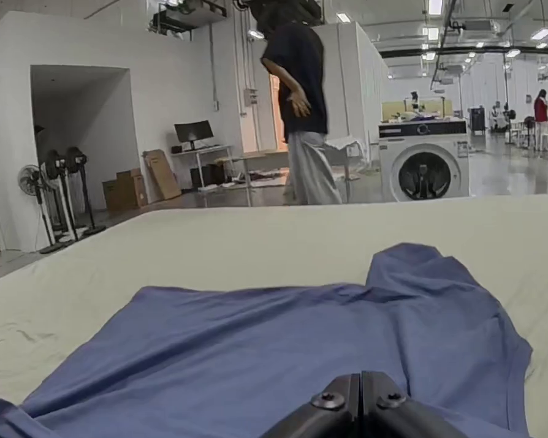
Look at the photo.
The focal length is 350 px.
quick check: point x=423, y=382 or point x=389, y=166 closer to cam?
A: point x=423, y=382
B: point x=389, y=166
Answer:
A
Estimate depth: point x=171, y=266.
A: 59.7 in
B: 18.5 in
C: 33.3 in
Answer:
C
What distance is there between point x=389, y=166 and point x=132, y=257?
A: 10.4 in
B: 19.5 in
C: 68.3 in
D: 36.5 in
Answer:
C
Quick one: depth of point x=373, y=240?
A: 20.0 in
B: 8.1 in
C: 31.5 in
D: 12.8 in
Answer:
C
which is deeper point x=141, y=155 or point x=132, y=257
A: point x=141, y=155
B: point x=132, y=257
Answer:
A
